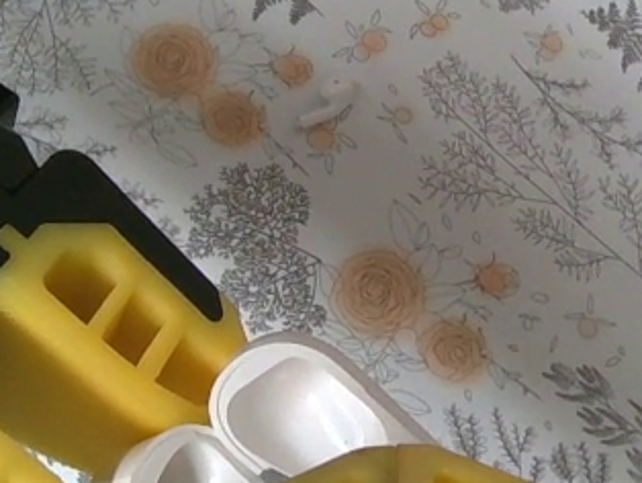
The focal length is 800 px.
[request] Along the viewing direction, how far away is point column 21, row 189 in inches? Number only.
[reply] 4.9
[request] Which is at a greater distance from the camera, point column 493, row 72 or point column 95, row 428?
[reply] point column 493, row 72
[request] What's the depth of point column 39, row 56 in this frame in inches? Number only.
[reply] 14.9
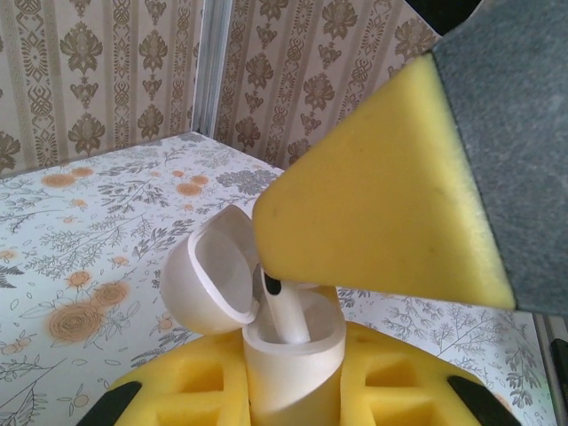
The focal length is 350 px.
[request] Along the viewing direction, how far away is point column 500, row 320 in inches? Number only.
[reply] 18.0
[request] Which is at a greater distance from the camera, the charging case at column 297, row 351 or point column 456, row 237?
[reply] charging case at column 297, row 351
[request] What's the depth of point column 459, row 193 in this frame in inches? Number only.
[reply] 1.7
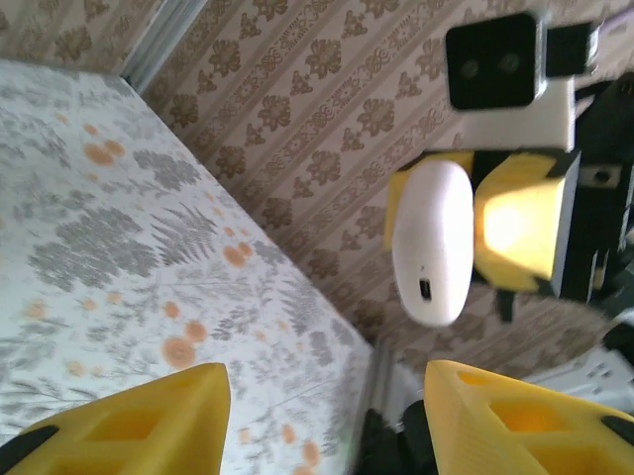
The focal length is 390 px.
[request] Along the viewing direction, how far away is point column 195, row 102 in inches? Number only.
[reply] 30.5
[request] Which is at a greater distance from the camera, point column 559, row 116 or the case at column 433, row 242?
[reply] point column 559, row 116
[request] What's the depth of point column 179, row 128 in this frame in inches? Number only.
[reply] 31.4
